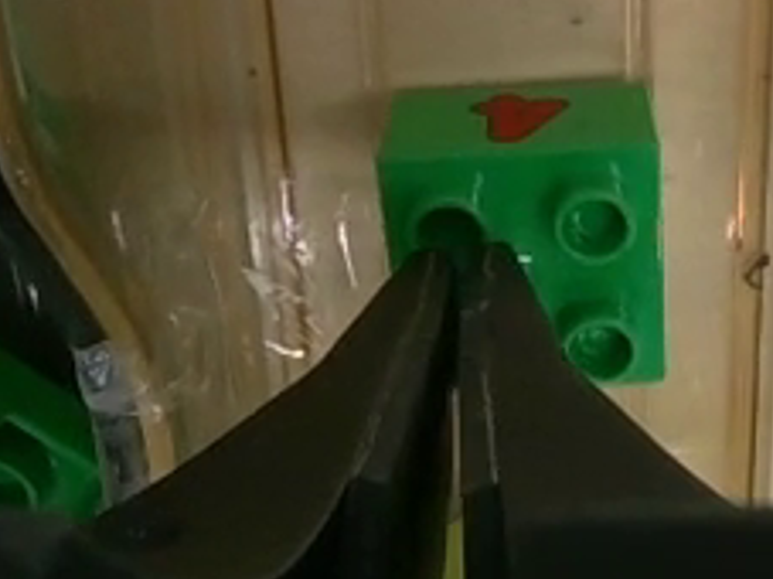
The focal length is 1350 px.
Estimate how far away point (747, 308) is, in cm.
18.3
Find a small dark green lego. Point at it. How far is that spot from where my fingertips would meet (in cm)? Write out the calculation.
Where the fingertips would meet: at (460, 273), depth: about 14.9 cm
Small dark green lego: at (543, 171), depth: about 14.4 cm
Ahead = object depth - fingertip depth = 14.4 - 14.9 = -0.5 cm
Right of the fingertips: about 0.9 cm
Down from the fingertips: about -1.1 cm
Straight-line distance = sqrt(ahead^2 + right^2 + down^2) = sqrt((-0.5)^2 + 0.9^2 + (-1.1)^2) = 1.5 cm
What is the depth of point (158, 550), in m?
0.07
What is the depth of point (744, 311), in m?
0.18
